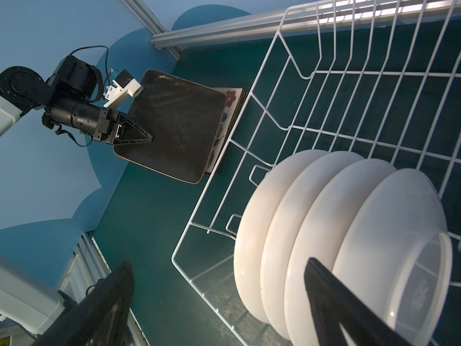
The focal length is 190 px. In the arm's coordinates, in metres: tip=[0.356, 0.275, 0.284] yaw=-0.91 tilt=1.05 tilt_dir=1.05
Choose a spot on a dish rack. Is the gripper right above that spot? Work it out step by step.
Dish rack: pixel (381, 84)
Going straight down, the gripper lands at: (272, 265)
Gap right in the image ≈ 0.160 m
Gap up in the image ≈ 0.234 m
Image right, in the arm's axes = (cos(yaw), sin(yaw)) = (cos(-0.91), sin(-0.91)) = (0.614, -0.790)
Image up, in the arm's axes = (-sin(yaw), cos(yaw)) = (0.790, 0.614)
Move = gap right * image right + gap up * image up = 0.160 * (0.614, -0.790) + 0.234 * (0.790, 0.614) = (0.283, 0.017) m
Target = tip + move = (0.356, 0.275) + (0.283, 0.017) = (0.639, 0.292) m
Distance to move = sqrt(0.283^2 + 0.017^2) = 0.284 m
Lined up (within 0.02 m)? 0.284 >= 0.02, so no
